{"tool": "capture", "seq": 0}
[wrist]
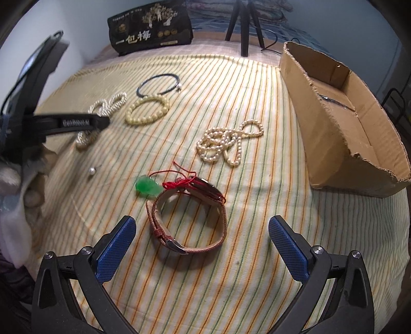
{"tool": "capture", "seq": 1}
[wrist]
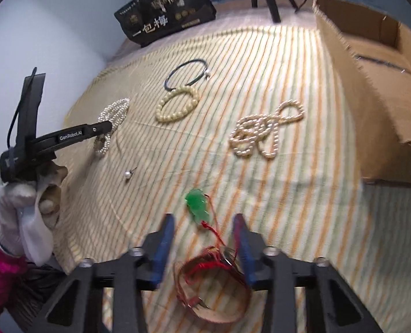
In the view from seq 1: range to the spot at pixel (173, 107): 21 cm
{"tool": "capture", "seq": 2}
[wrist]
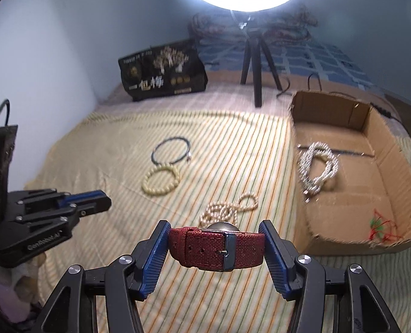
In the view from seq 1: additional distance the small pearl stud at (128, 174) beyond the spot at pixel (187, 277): 7 cm
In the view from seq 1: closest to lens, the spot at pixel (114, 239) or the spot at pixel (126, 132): the spot at pixel (114, 239)
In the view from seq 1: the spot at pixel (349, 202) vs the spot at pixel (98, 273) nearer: the spot at pixel (98, 273)
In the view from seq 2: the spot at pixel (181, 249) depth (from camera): 9 cm
